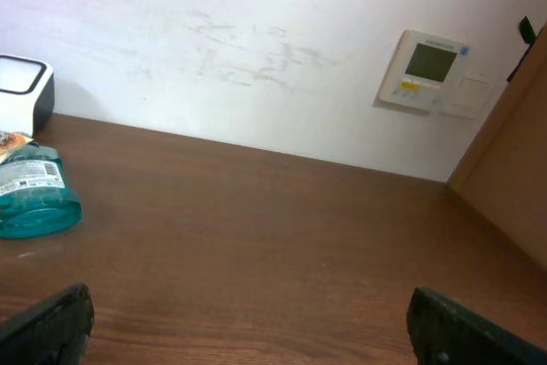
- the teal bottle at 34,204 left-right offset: left by 20.5cm
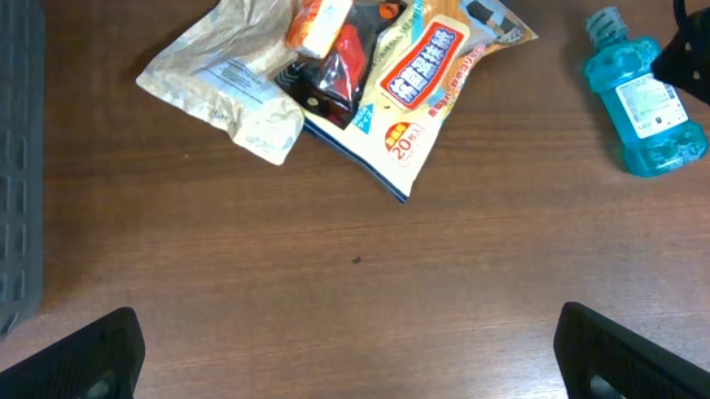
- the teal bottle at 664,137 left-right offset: right by 30.3cm
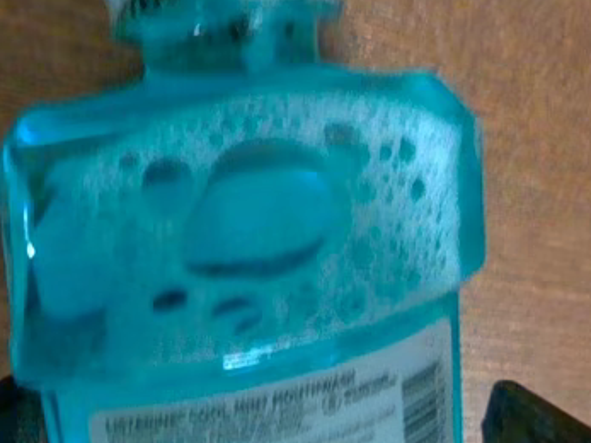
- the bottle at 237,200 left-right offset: left by 0.2cm
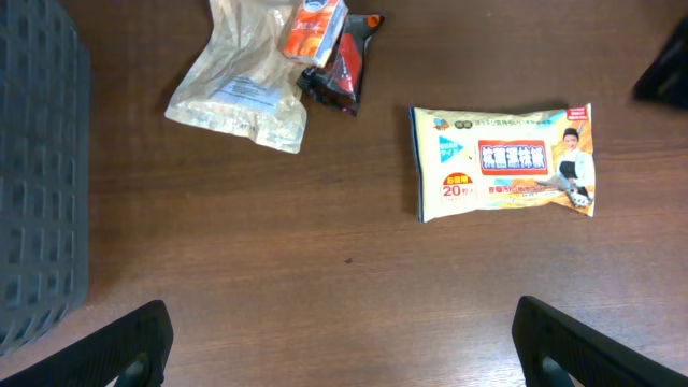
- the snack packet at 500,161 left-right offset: right by 17.7cm
